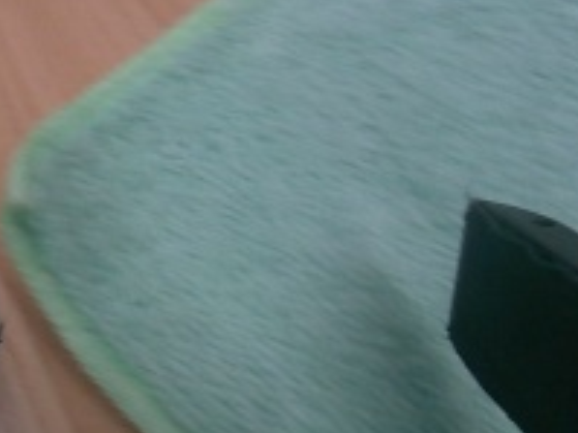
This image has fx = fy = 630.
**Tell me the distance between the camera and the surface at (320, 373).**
0.126 m

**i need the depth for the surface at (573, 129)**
0.151 m

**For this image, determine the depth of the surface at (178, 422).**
0.121 m

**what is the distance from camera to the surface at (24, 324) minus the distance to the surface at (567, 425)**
0.047 m

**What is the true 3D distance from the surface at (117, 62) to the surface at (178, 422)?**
0.090 m

